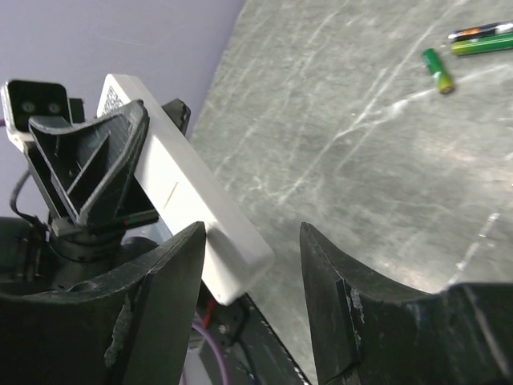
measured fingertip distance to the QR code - 0.12 m
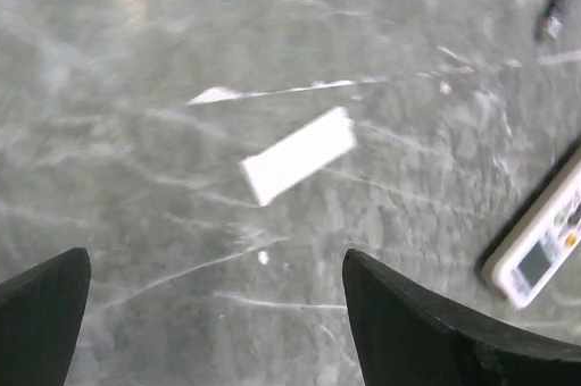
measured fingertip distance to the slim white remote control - 0.25 m
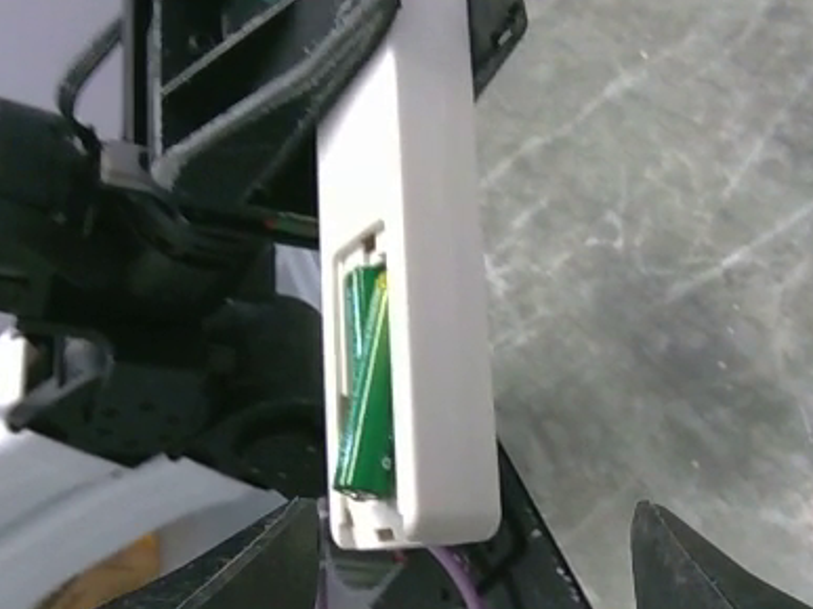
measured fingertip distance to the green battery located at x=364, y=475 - 0.02 m
